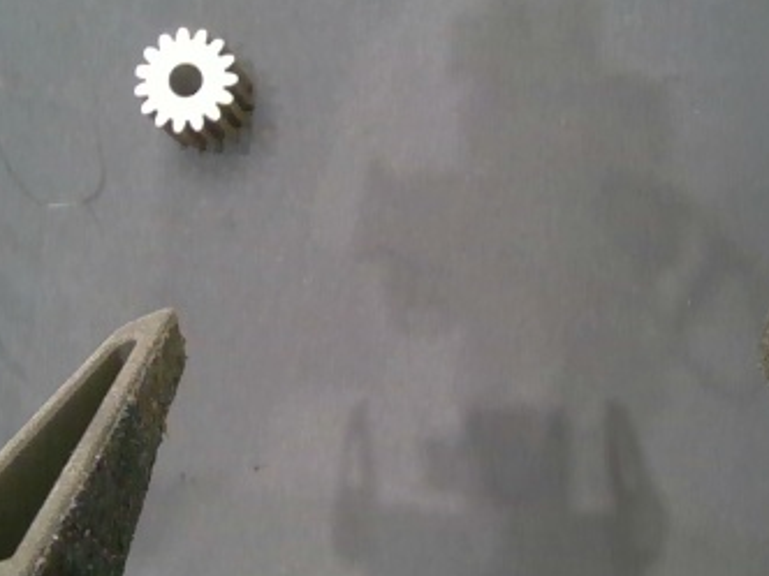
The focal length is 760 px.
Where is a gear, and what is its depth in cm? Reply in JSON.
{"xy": [193, 89], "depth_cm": 30.7}
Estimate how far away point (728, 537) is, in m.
0.297
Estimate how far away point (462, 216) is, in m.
0.311
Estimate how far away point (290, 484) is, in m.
0.315
